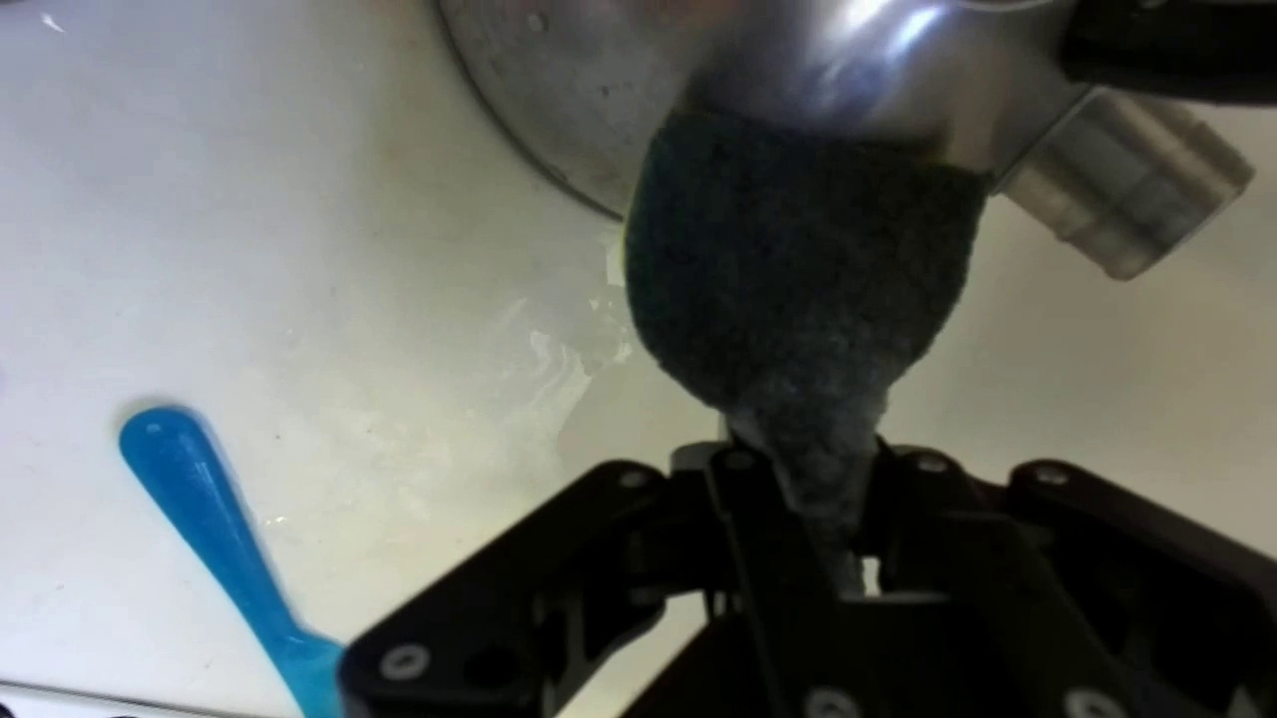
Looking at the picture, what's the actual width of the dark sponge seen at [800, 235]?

Around 5.6 centimetres across.

